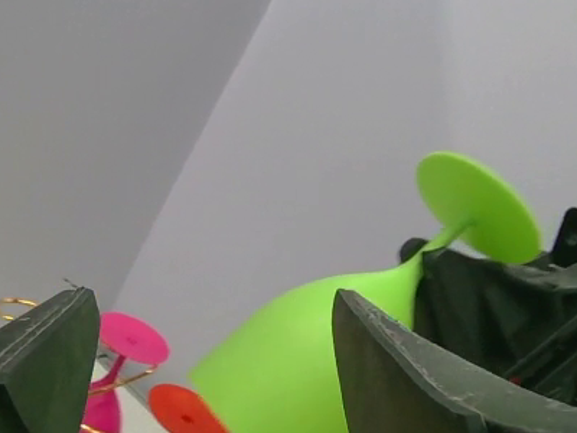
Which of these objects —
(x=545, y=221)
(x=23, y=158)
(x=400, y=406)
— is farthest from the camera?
(x=545, y=221)

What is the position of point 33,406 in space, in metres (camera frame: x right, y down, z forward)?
(-0.046, 0.035, 0.097)

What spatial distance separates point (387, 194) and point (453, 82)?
0.644ft

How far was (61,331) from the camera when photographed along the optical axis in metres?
0.113

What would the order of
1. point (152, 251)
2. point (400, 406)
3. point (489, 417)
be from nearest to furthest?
point (489, 417)
point (400, 406)
point (152, 251)

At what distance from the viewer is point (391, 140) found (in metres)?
0.929

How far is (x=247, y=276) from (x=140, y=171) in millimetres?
264

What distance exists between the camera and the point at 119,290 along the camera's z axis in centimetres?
111.0

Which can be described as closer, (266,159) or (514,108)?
(514,108)

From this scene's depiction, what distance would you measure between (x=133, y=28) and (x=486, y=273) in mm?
649

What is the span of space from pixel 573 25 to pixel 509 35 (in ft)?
0.269

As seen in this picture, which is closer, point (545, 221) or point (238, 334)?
point (238, 334)

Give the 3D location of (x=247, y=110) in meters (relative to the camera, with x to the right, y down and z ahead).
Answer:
(-0.076, -0.190, 1.018)

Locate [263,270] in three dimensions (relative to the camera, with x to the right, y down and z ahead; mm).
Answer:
(-47, 96, 998)

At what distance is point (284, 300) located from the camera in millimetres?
264

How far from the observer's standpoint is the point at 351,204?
3.106ft

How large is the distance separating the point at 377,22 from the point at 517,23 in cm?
20.8

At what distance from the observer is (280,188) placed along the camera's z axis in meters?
0.991

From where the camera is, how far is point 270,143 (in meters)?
1.000

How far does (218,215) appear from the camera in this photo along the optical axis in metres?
1.032

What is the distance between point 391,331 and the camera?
111 mm

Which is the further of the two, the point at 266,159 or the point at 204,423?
the point at 266,159

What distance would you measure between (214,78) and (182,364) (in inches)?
20.83
